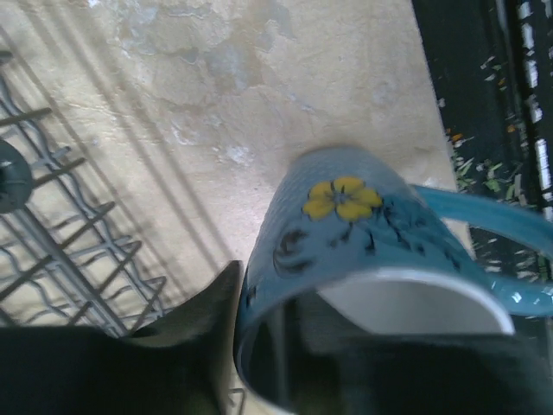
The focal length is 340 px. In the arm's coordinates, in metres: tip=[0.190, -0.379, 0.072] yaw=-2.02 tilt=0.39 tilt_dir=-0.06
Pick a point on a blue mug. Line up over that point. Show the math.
Blue mug: pixel (363, 233)
Where the gripper would land: (281, 209)
Error right in the picture ≈ 0.035 m
Error up in the picture ≈ 0.042 m, ignoring height (the point only appears below the landing spot because of the viewpoint)
Picture right, in the arm's axes = (cos(yaw), sin(yaw)) = (cos(-2.02), sin(-2.02)) = (-0.434, -0.901)
Picture up, in the arm's axes = (-sin(yaw), cos(yaw)) = (0.901, -0.434)
Move = error right × picture right + error up × picture up = 0.035 × (-0.434, -0.901) + 0.042 × (0.901, -0.434) = (0.023, -0.050) m
New position = tip + move = (0.190, -0.379) + (0.023, -0.050) = (0.213, -0.429) m
Distance to move = √(0.023² + (-0.050)²) = 0.055 m
Lined up before moving (within 0.02 m)? 0.055 ≥ 0.02, so no
